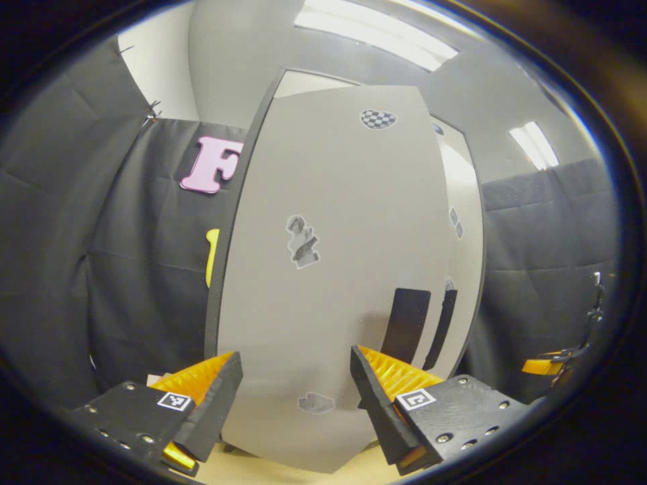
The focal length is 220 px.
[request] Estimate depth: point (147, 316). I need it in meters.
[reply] Roughly 0.604 meters from the viewpoint.
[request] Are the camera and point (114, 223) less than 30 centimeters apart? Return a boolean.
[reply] False
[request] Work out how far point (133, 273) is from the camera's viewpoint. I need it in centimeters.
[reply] It's about 60.5 centimeters away.
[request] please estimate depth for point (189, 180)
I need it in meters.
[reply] Looks like 0.790 meters.
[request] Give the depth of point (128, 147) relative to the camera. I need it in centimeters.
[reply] 63.0 centimeters or so.
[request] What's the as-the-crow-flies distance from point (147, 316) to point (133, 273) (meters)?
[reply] Close to 0.214 meters.
